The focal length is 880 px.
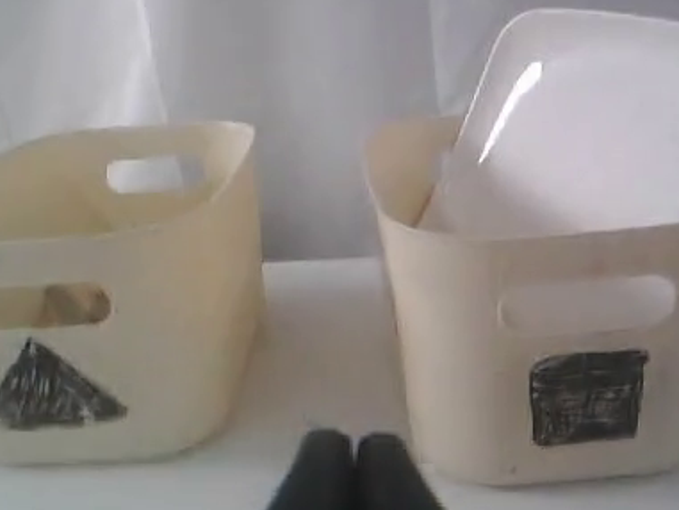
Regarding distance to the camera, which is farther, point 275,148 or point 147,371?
point 275,148

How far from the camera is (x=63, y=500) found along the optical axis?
469 millimetres

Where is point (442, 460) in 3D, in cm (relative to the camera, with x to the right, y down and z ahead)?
(5.4, 10.7, 45.6)

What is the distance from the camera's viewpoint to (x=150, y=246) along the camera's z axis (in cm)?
42.6

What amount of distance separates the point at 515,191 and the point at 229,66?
0.309 m

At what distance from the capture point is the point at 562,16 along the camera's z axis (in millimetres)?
531

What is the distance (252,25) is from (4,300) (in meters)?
0.384

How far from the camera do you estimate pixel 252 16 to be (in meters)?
0.740

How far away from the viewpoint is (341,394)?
55.5 centimetres

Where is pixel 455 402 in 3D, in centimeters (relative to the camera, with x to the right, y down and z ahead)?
(5.6, 7.1, 42.4)

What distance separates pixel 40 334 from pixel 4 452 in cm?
8.7

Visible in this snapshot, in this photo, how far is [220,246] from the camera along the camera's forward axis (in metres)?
0.485

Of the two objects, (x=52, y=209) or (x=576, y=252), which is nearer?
(x=576, y=252)

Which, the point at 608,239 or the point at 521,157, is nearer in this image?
the point at 608,239

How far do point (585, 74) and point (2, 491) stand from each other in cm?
40.2

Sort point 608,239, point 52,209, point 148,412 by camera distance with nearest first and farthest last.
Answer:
1. point 608,239
2. point 148,412
3. point 52,209

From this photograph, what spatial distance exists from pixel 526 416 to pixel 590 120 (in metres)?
0.186

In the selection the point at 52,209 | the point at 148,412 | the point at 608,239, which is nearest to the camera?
the point at 608,239

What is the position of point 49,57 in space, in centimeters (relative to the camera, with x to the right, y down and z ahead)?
(-25.5, -17.3, 77.7)

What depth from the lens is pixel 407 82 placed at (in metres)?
0.747

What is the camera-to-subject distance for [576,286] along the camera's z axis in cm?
37.9

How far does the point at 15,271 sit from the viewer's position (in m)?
0.419

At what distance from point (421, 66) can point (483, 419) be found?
0.398 m
